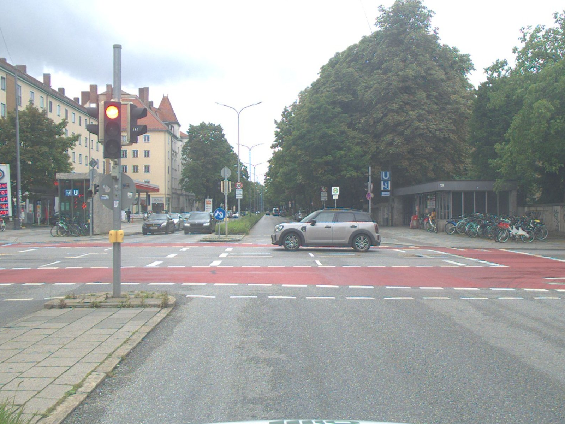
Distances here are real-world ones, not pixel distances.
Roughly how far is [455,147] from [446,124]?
7.18ft

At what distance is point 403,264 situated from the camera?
1628 cm

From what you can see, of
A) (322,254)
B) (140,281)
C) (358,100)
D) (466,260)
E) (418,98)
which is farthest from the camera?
(358,100)

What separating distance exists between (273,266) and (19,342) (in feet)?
32.1

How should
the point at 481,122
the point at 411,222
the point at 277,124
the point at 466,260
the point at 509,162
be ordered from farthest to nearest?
the point at 277,124 > the point at 411,222 > the point at 481,122 > the point at 509,162 > the point at 466,260

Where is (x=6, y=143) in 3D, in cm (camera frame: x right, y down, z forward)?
(-2419, -568, 5010)

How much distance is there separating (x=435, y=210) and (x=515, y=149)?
1036 centimetres

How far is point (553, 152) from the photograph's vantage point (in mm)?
28627

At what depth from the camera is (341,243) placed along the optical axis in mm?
21751

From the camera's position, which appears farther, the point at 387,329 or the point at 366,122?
the point at 366,122

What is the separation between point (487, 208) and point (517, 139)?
210 inches

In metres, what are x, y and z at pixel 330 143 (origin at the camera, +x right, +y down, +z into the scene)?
(4.01, -5.49, 47.83)

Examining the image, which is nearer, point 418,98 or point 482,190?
point 482,190

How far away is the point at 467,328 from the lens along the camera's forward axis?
25.1 feet

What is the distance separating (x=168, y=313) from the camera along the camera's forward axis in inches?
329

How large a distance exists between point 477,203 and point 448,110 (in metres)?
9.49

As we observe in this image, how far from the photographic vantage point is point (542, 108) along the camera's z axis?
25.4 m

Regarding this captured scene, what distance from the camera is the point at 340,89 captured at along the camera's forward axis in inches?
2050

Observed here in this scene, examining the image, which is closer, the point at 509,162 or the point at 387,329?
the point at 387,329

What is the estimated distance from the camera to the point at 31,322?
766cm

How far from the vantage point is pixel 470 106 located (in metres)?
47.3

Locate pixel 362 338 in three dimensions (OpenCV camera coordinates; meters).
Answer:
(0.97, 1.46, 6.93)

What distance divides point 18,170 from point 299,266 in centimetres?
3633
